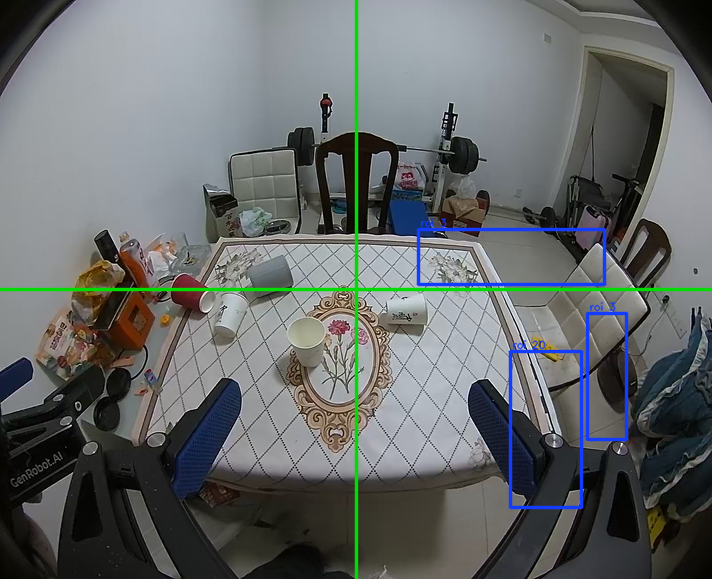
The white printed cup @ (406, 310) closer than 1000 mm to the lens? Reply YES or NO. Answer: YES
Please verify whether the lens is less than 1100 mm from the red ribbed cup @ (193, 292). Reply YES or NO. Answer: YES
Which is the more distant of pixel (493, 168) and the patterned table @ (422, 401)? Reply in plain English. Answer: Probably pixel (493, 168).
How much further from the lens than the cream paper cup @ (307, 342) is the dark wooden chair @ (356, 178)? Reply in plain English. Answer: Just about 811 mm.
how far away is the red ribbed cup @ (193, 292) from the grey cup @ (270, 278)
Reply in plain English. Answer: Estimated: 208 mm.
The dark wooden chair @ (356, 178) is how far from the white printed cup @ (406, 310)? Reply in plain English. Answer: ~978 mm
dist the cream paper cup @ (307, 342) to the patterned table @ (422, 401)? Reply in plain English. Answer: 253 mm
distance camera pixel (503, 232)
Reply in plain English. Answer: Estimated at 2370 mm.
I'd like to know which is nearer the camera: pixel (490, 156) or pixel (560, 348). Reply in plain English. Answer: Pixel (560, 348), it seems.
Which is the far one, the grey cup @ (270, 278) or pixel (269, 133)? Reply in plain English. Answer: Pixel (269, 133) is further away.
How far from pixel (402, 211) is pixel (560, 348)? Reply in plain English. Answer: About 1463 mm apart.
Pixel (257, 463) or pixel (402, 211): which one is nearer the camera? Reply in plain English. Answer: pixel (257, 463)
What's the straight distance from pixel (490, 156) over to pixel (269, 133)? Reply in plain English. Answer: approx 2056 mm
